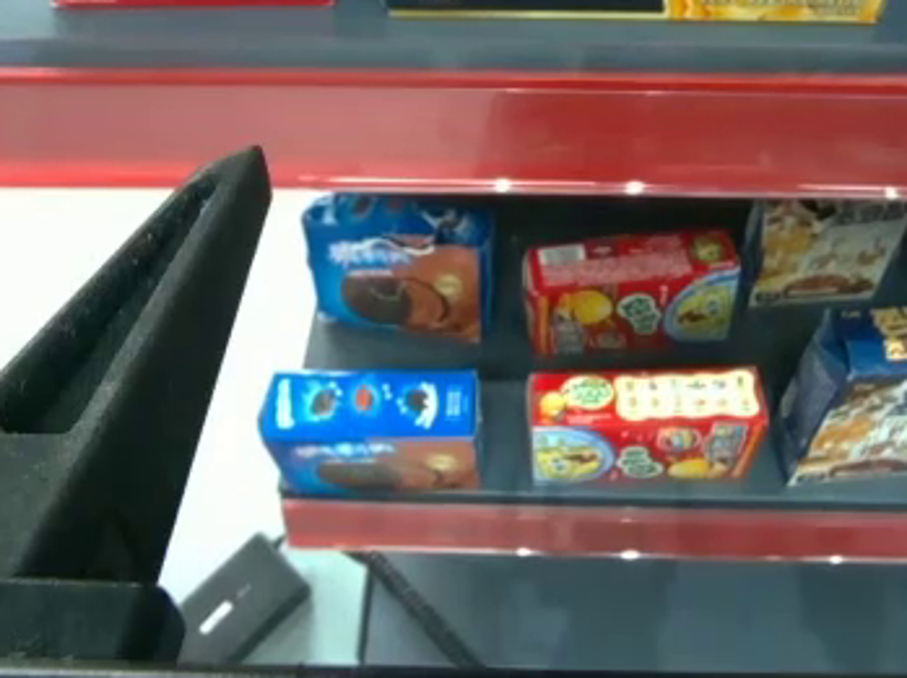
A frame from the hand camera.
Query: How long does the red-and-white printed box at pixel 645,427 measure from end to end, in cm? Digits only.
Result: 13.7
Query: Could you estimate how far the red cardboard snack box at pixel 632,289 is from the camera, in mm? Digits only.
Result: 550
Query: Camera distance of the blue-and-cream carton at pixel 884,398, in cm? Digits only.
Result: 46.1
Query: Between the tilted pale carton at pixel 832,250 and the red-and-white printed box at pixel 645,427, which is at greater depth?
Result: tilted pale carton
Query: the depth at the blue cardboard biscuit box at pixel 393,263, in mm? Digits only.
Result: 564
